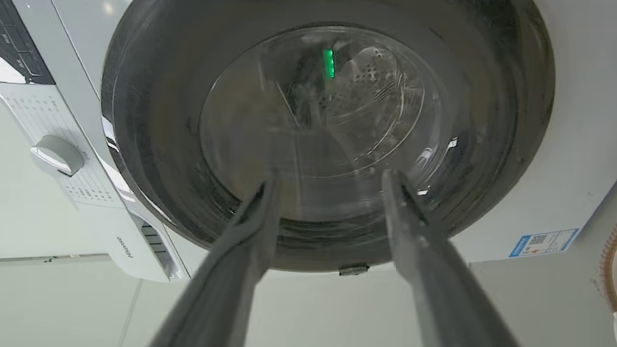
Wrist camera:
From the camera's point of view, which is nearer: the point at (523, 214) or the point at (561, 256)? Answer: point at (523, 214)
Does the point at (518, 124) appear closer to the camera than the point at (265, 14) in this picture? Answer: No
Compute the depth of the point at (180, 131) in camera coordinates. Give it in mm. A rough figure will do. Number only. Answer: 371
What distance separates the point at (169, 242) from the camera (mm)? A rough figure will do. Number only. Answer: 553
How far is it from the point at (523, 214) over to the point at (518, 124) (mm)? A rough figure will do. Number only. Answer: 217
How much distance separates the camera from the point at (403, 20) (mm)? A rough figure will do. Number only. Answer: 295
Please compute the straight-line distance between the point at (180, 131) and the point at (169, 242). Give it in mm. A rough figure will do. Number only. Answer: 252
